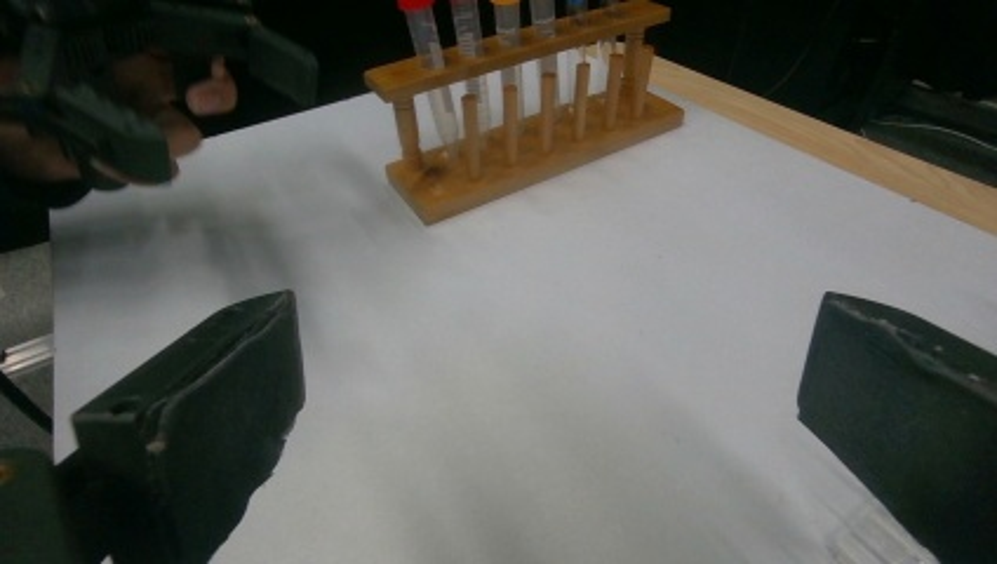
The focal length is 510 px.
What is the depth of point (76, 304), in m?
0.308
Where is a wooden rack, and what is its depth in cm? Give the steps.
Location: (518, 153)
Edge pixels: (403, 145), (647, 81)
Size in the image = sqrt((647 - 403)**2 + (145 - 81)**2) = 252 px
True size ~ 19.4 cm
Distance from the camera = focal length * true size / size in the image = 510 * 19.4 / 252 = 39.3 cm
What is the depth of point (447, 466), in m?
0.224
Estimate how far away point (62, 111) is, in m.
0.193
